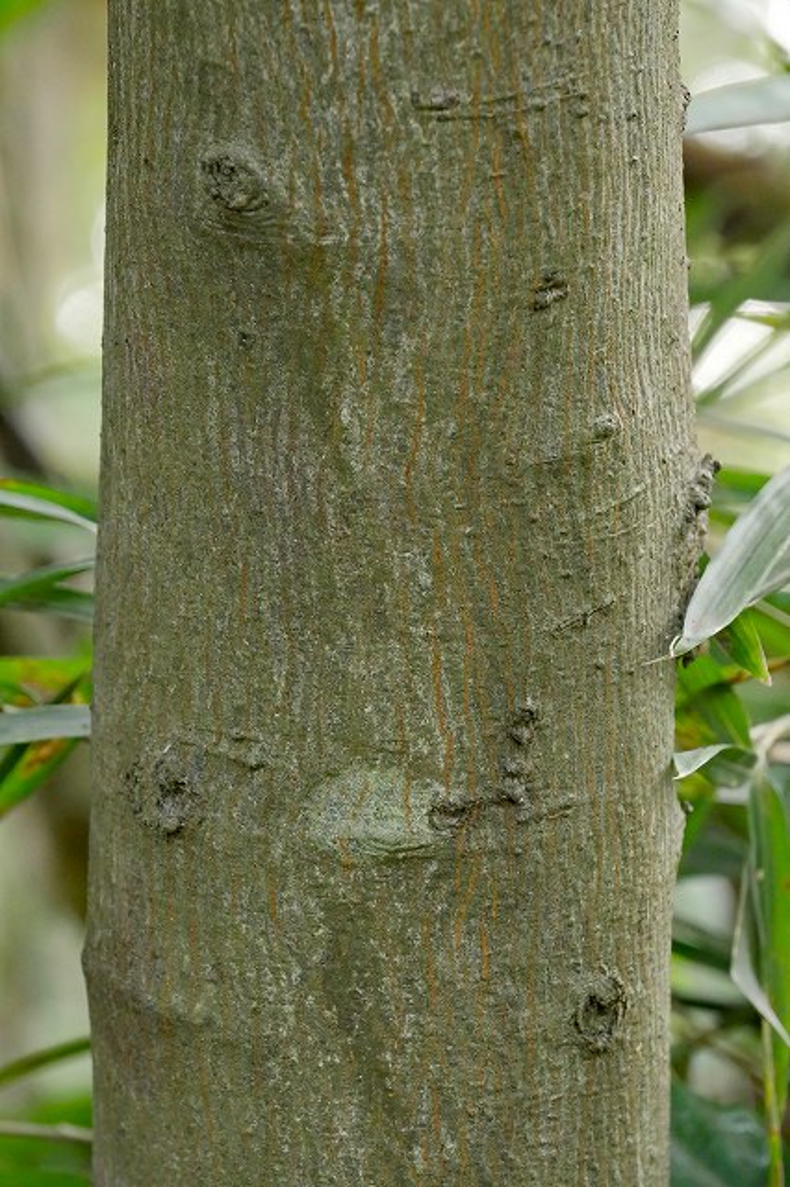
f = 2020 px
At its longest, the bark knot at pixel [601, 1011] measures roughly 0.03 m.
